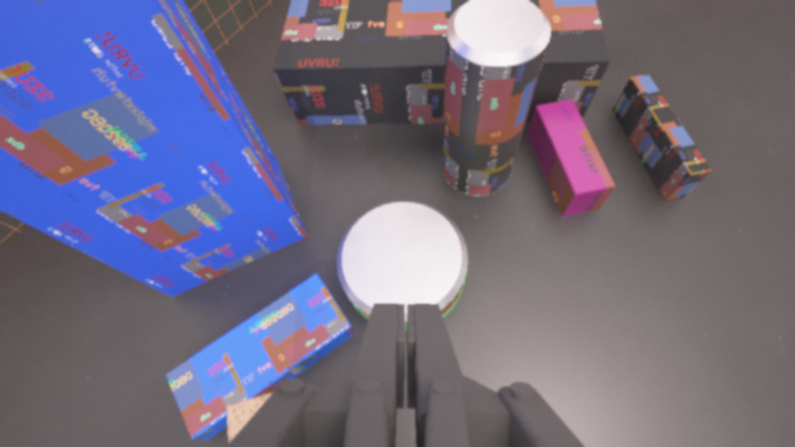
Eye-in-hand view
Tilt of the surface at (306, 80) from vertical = 0 degrees
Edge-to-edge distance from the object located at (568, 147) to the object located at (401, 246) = 8.1 centimetres
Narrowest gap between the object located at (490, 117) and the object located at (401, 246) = 3.4 centimetres
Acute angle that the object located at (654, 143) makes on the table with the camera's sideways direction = 79 degrees
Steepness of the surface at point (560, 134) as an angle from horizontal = 0 degrees
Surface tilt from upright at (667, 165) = 0 degrees
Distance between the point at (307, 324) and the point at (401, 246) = 7.8 centimetres
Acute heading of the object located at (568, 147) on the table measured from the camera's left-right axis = 80 degrees
